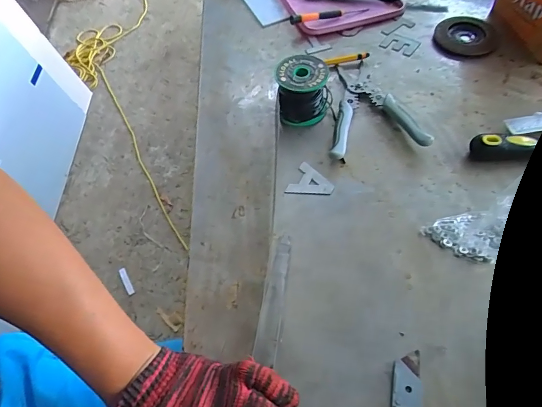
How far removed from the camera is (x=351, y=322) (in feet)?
1.269

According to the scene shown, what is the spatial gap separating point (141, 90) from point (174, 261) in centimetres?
90.9

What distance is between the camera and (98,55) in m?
1.920

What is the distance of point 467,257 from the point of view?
1.375ft

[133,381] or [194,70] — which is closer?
[133,381]

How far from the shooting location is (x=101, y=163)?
153.8 cm

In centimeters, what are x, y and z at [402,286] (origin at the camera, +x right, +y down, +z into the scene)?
(13.9, 8.7, 40.8)

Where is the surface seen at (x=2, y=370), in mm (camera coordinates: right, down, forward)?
(-251, 156, 360)

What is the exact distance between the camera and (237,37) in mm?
672

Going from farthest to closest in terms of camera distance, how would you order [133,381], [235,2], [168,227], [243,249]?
[168,227]
[235,2]
[243,249]
[133,381]

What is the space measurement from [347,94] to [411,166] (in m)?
0.156

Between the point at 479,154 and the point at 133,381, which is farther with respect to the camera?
the point at 479,154

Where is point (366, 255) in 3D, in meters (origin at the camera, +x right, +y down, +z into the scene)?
(0.106, 0.058, 0.428)

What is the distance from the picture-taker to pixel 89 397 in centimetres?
39.4

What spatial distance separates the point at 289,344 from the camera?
0.383 meters

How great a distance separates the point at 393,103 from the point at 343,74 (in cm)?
9.8

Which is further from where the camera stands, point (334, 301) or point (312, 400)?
point (334, 301)

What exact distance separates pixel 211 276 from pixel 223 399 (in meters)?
0.142

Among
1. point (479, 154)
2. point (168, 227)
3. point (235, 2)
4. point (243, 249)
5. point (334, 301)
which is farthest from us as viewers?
point (168, 227)

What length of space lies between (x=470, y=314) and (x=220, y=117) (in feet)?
1.325

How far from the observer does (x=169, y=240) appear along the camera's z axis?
52.56 inches

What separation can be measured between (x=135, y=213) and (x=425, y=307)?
3.902 ft

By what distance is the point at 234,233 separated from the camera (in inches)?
18.11
